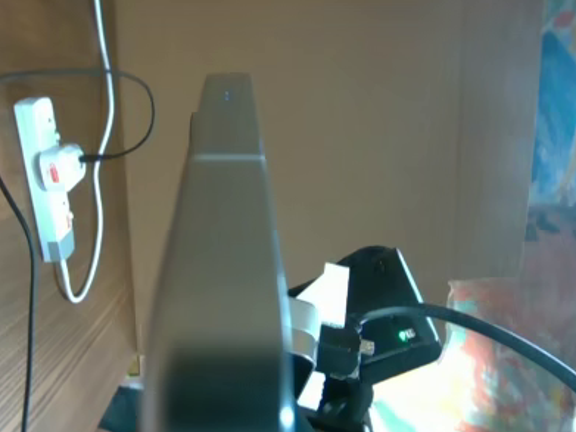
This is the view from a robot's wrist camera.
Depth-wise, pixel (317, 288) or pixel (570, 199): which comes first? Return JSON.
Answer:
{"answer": "pixel (317, 288)"}
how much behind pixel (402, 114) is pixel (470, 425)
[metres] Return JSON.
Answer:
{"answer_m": 1.82}
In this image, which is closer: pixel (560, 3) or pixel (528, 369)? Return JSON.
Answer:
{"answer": "pixel (560, 3)"}
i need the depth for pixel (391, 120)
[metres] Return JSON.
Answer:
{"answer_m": 0.92}
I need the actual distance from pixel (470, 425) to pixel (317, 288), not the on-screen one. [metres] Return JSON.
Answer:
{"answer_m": 2.94}
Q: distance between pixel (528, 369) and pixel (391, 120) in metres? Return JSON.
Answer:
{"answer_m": 2.29}
